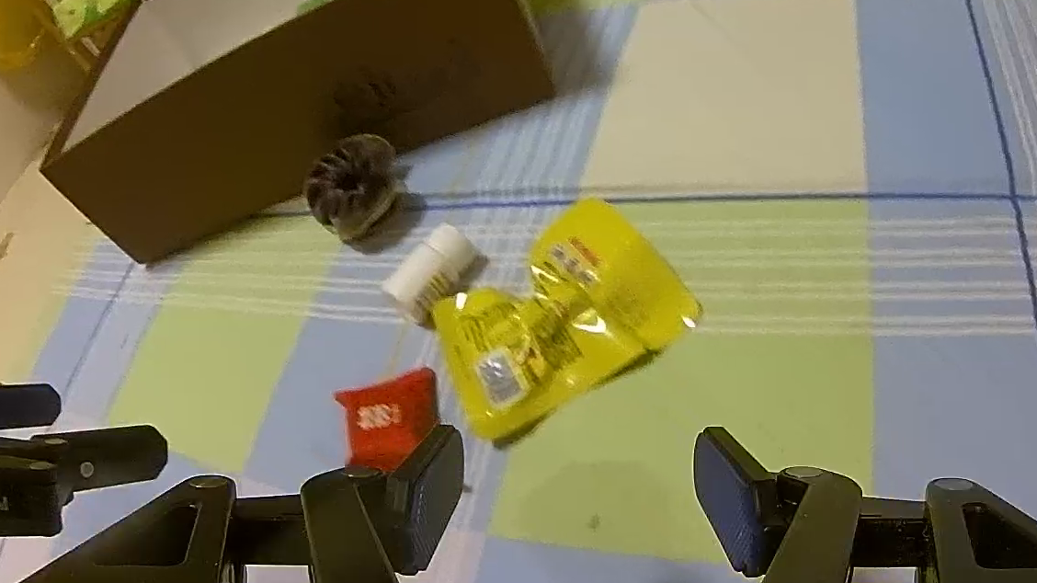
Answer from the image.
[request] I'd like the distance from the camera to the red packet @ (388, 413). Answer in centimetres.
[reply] 28.6 cm
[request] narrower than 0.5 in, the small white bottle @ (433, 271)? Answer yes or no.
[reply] no
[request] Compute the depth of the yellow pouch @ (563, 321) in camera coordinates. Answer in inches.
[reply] 11.8 in
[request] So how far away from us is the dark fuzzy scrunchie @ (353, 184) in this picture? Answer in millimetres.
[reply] 390 mm
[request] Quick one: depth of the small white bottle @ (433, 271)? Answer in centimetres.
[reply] 33.1 cm
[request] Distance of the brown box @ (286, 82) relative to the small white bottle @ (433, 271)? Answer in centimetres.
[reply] 14.9 cm
